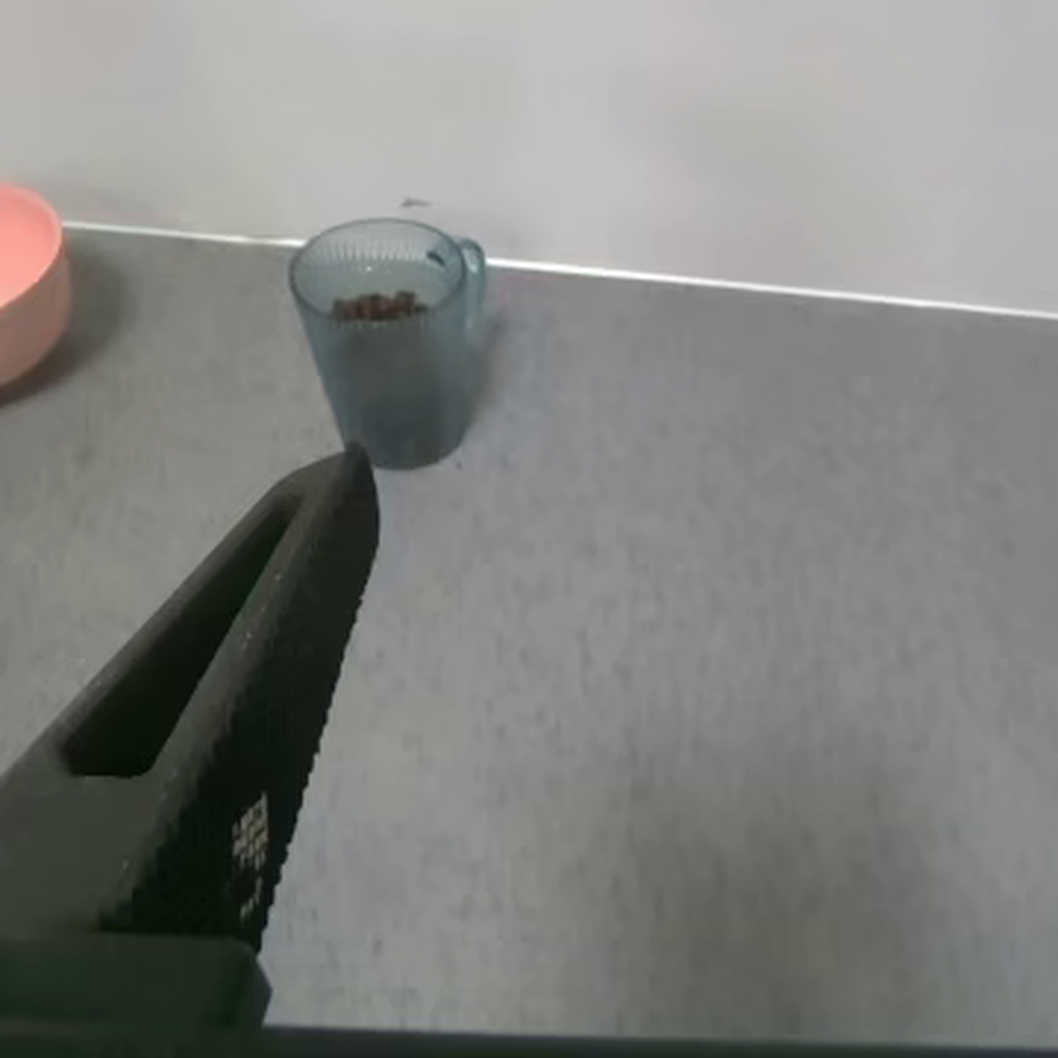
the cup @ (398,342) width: 3 in
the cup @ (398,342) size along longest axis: 5 in
